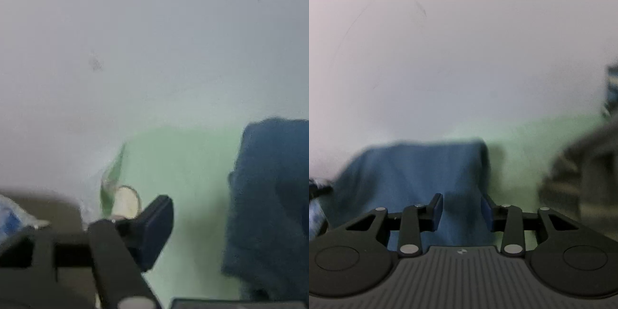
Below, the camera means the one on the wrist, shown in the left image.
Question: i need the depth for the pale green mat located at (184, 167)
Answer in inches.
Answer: 12.0 in

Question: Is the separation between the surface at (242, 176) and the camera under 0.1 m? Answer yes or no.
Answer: No

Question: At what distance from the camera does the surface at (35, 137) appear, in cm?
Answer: 36.4 cm

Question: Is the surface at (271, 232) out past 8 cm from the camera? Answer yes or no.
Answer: Yes

